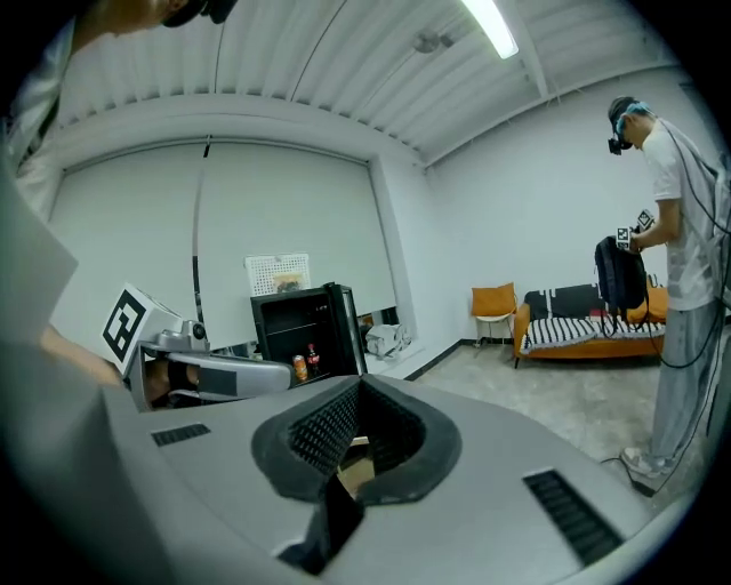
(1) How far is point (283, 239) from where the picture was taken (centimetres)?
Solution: 131.7 centimetres
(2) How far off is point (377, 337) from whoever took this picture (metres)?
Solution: 1.570 metres
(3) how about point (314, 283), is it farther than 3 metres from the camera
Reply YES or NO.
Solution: NO
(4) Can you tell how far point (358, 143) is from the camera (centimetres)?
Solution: 165.0 centimetres
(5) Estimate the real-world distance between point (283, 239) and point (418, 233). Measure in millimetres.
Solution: 1509 millimetres
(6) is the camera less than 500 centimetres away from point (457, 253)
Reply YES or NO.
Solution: YES
